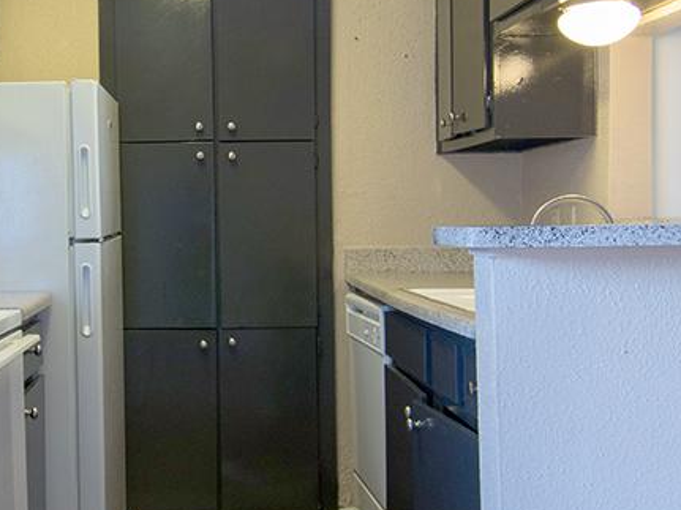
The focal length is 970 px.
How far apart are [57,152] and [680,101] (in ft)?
6.11

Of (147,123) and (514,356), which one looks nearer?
(514,356)

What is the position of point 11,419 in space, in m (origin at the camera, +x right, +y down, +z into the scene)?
(-0.79, 0.40, 2.27)

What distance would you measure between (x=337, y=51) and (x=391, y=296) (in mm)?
1500

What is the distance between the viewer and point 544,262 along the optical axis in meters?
1.77

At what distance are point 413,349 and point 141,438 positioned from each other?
157cm

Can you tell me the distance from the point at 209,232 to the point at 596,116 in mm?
1506

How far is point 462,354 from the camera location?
2140mm

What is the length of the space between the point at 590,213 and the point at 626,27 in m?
0.81

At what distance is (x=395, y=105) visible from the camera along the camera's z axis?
4.06 metres

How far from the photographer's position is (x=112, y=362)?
329 cm

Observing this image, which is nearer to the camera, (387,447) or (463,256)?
(387,447)

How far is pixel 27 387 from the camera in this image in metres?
2.72

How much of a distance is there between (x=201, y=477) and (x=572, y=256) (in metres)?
2.39

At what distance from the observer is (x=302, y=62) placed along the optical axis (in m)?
3.91

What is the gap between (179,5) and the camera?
382 cm

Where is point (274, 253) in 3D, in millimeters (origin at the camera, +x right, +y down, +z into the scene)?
(-274, -5, 3873)

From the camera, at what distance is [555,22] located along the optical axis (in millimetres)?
3125

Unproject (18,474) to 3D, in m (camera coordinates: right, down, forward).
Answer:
(-0.80, 0.55, 2.34)

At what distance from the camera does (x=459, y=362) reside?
217 cm

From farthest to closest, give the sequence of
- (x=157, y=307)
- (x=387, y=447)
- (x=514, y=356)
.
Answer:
(x=157, y=307) > (x=387, y=447) > (x=514, y=356)

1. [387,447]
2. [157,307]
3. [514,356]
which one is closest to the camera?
[514,356]

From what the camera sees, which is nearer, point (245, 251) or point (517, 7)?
point (517, 7)
